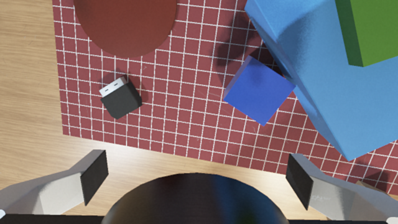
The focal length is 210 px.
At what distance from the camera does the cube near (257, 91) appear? The depth is 0.166 m.
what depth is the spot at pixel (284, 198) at 0.236 m, roughly.
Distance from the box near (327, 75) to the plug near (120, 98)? It's about 0.178 m.
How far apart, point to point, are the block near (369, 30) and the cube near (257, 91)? Approximately 0.074 m.
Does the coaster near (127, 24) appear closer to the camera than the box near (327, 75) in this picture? no
